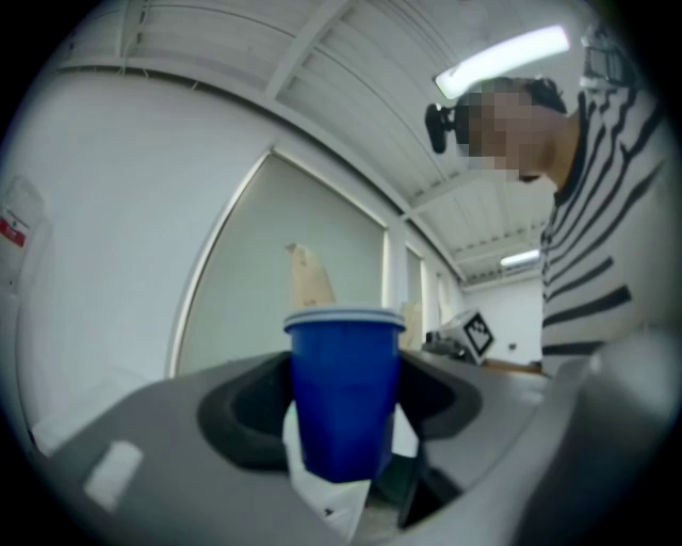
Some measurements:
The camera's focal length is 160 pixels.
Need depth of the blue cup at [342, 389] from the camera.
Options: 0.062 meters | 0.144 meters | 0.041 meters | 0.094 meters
0.062 meters
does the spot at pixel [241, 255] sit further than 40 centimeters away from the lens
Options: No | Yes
Yes
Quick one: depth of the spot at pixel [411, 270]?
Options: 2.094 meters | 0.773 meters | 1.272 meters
2.094 meters
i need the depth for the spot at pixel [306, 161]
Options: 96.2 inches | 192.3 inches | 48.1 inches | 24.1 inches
48.1 inches
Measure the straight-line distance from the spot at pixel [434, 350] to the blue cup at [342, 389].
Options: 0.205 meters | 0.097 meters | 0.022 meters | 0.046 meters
0.205 meters
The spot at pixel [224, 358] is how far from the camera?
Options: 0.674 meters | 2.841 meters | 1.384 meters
0.674 meters
